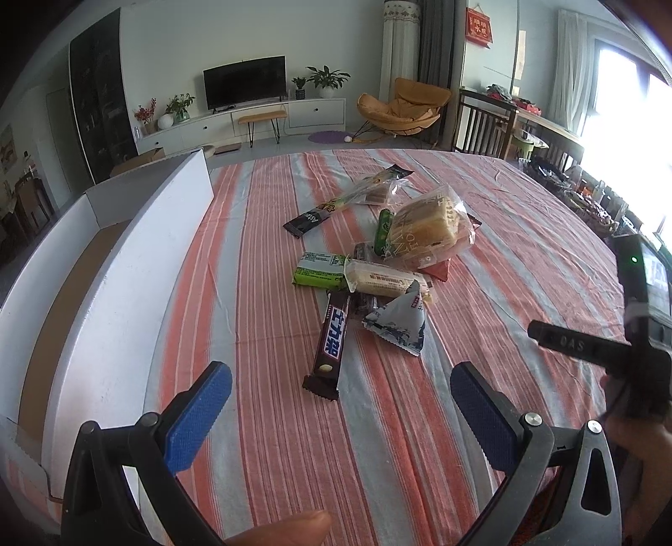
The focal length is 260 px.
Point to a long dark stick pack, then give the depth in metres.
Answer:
[349,198], 0.351 metres

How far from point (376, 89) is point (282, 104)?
103.4 cm

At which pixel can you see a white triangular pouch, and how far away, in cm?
(399, 321), 21.1 cm

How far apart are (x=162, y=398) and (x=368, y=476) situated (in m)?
0.186

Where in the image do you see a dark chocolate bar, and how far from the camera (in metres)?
(330, 341), 0.205 metres

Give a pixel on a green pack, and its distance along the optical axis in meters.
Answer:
(319,275), 0.265 meters

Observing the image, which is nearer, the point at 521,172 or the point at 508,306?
the point at 508,306

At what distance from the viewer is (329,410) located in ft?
0.608

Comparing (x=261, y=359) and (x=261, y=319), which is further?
(x=261, y=319)

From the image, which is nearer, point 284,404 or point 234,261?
point 284,404

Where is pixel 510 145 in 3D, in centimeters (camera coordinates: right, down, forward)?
(131.9, -110.3, 144.8)

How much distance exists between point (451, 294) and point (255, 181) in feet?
1.321

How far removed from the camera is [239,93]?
1981mm

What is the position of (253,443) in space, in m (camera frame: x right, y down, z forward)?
(-0.065, 0.117, 0.164)

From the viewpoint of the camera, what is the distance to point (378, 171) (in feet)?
1.583

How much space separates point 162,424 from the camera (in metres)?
0.059

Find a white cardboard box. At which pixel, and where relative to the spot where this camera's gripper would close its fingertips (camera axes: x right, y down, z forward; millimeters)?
(126, 269), offset (-191, -52, 44)

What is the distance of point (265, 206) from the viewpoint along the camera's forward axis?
15.15 inches

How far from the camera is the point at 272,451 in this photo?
0.160 m

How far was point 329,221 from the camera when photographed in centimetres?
35.4

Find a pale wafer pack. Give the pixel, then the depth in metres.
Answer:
(384,282), 0.237 metres

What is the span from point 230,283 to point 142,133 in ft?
10.344

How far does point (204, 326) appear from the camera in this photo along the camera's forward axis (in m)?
0.234
